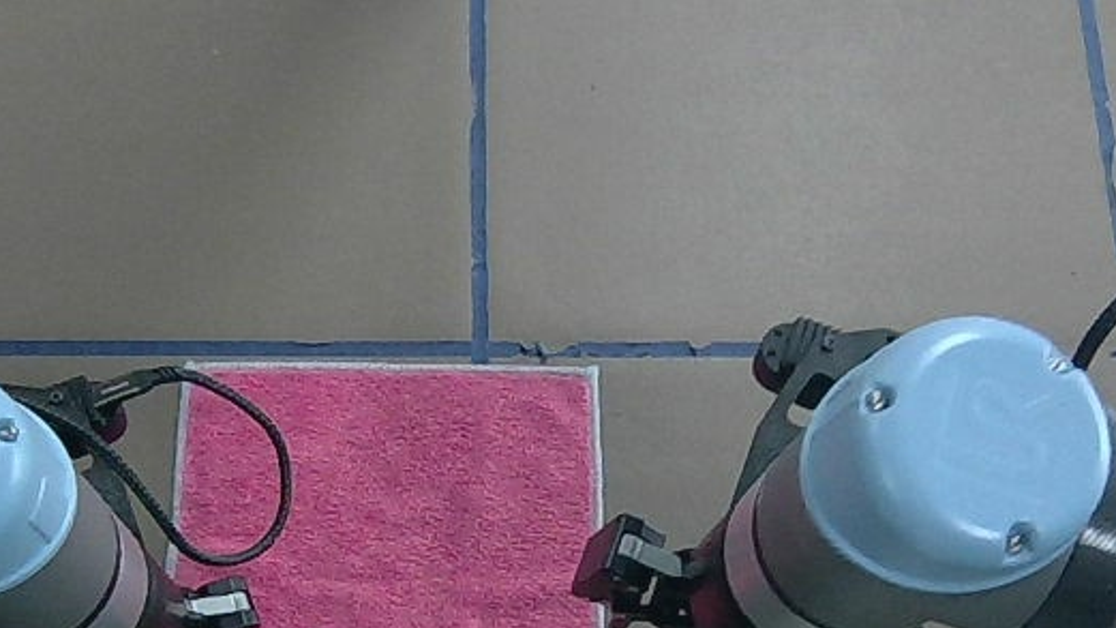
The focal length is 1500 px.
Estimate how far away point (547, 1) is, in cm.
98.6
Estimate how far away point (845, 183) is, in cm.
94.1
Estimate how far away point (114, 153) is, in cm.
94.0
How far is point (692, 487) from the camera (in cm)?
86.4
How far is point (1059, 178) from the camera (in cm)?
94.3
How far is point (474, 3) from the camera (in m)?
0.983
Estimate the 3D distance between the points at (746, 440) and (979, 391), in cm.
46.0
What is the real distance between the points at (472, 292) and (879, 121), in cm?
29.0
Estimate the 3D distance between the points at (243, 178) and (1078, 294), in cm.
51.9
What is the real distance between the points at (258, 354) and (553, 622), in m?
0.242
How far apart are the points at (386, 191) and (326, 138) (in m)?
0.055
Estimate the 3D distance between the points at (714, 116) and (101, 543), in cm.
56.4
